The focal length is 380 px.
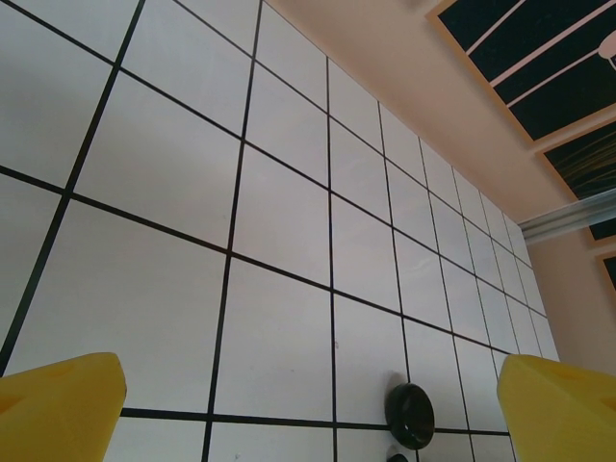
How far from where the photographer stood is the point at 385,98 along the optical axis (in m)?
0.546

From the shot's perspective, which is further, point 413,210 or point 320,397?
point 413,210

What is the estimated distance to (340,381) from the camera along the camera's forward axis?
285 millimetres

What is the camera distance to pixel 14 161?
0.609ft

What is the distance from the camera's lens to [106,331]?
0.613 ft

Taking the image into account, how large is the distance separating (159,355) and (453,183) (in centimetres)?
54.0

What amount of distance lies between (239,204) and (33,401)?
21.8 cm

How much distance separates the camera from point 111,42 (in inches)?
9.82

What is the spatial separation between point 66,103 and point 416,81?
1.479 ft

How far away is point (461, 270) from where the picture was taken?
51.4cm

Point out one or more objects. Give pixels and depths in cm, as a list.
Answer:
- black charging case (409, 414): 30.0 cm

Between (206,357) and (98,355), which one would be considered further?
(206,357)

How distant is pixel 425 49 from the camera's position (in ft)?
1.601

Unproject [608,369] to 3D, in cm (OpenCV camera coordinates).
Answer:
(54.7, 24.6, 68.2)

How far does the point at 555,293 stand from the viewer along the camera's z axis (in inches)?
30.90

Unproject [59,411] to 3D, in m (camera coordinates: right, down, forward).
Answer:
(-0.045, 0.033, 0.069)

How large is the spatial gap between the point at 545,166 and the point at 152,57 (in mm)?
689

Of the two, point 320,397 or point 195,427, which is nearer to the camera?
point 195,427
